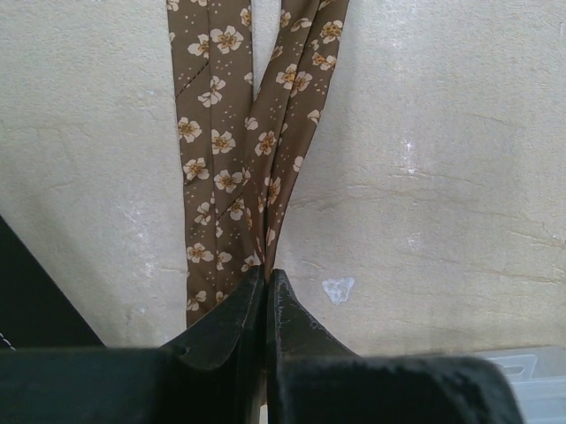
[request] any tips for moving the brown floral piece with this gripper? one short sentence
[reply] Keep a gentle pinch on the gathered part and lift slowly so it doesn't slip or snag.
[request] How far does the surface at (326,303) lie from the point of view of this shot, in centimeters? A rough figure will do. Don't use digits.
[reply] twenty-one centimetres
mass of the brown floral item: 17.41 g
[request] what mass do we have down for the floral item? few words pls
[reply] 17.41 g
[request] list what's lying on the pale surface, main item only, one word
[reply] Cloth
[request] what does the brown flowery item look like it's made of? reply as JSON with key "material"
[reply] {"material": "fabric"}
